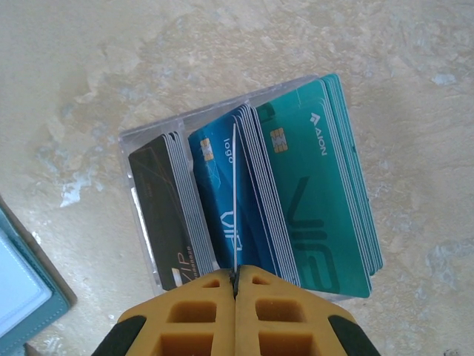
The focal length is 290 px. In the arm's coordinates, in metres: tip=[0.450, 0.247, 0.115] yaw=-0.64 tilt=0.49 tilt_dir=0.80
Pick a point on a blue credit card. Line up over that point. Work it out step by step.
Blue credit card: at (211, 142)
Spot straight below the gripper: (230, 244)
Offset right in the image ≈ -0.010 m
Offset up in the image ≈ 0.051 m
Image right, in the arm's axes = (cos(yaw), sin(yaw)) = (cos(-0.64), sin(-0.64)) = (0.802, -0.597)
Image up, in the arm's axes = (-sin(yaw), cos(yaw)) = (0.597, 0.802)
Move = offset right × image right + offset up × image up = -0.010 × (0.802, -0.597) + 0.051 × (0.597, 0.802) = (0.022, 0.047) m
Target = tip + move = (0.450, 0.247) + (0.022, 0.047) = (0.472, 0.294) m
Distance to move = √(0.022² + 0.047²) = 0.052 m
Lined up before the move (within 0.02 m)? 0.052 ≥ 0.02, so no
